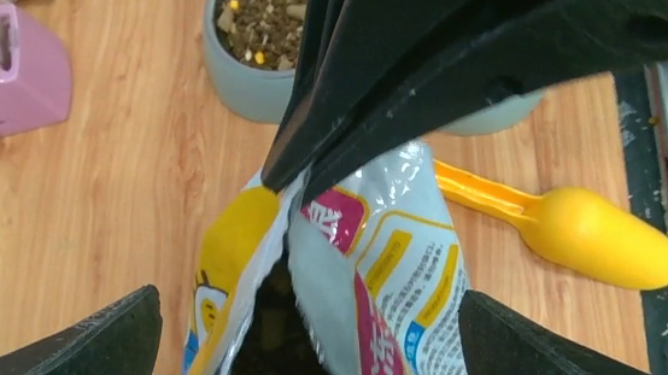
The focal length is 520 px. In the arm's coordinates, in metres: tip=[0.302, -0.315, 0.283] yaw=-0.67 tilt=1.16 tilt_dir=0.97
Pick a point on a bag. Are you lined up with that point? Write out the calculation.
Bag: pixel (374, 263)
Where the gripper would land if lowered vertically: (310, 299)
Offset right in the picture: about 0.015 m
Offset up in the picture: about 0.022 m
Picture right, in the arm's axes = (cos(yaw), sin(yaw)) = (cos(-0.67), sin(-0.67)) = (0.784, -0.621)
Picture up, in the arm's axes = (-sin(yaw), cos(yaw)) = (0.621, 0.784)
Move = offset right * picture right + offset up * picture up = 0.015 * (0.784, -0.621) + 0.022 * (0.621, 0.784) = (0.025, 0.008) m
Target = tip + move = (0.302, -0.315) + (0.025, 0.008) = (0.327, -0.307) m
Length of the move = sqrt(0.025^2 + 0.008^2) = 0.026 m
Lined up (within 0.02 m)? 0.026 >= 0.02, so no
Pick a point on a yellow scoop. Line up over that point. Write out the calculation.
Yellow scoop: pixel (587, 235)
Where the gripper would land if lowered vertically: (310, 299)
Offset right in the picture: about 0.162 m
Offset up in the picture: about 0.079 m
Picture right, in the arm's axes = (cos(yaw), sin(yaw)) = (cos(-0.67), sin(-0.67)) = (0.784, -0.621)
Picture up, in the arm's axes = (-sin(yaw), cos(yaw)) = (0.621, 0.784)
Move = offset right * picture right + offset up * picture up = 0.162 * (0.784, -0.621) + 0.079 * (0.621, 0.784) = (0.176, -0.039) m
Target = tip + move = (0.302, -0.315) + (0.176, -0.039) = (0.478, -0.354) m
Length of the move = sqrt(0.176^2 + (-0.039)^2) = 0.180 m
Lined up to begin with (within 0.02 m)? 0.180 >= 0.02, so no
